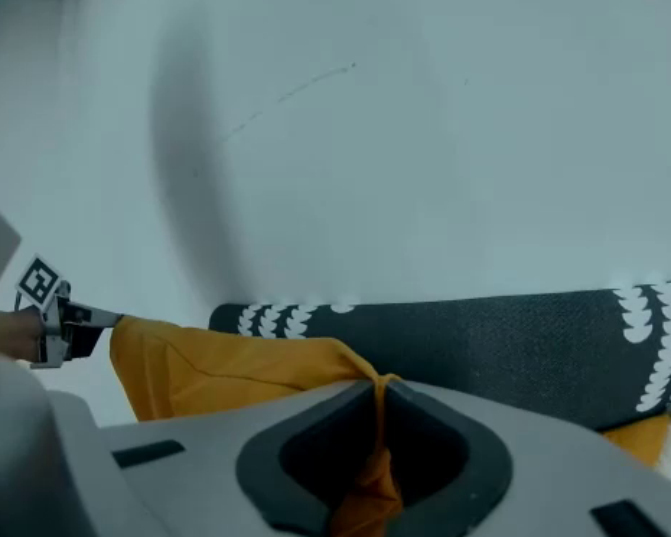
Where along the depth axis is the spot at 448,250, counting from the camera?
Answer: About 22.2 centimeters.
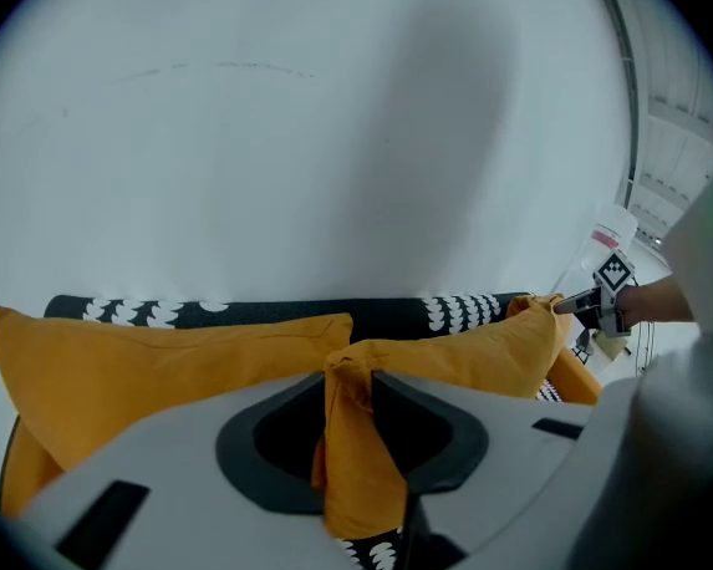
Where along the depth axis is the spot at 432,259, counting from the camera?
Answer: About 33.8 centimeters.
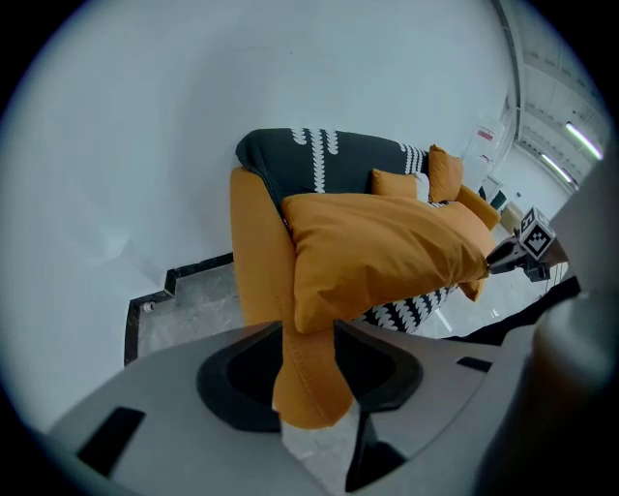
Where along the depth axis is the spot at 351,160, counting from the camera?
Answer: About 54.6 centimeters.
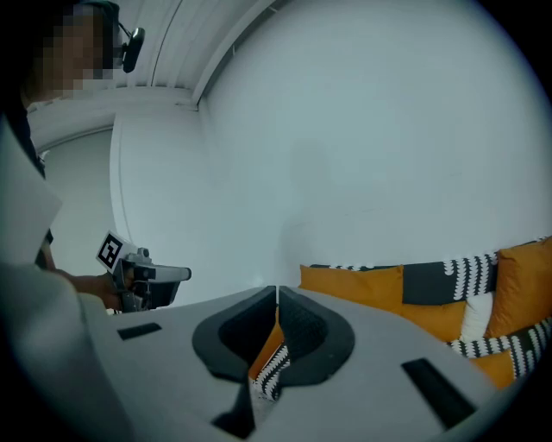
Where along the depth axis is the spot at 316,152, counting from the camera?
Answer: About 63.1 centimeters.
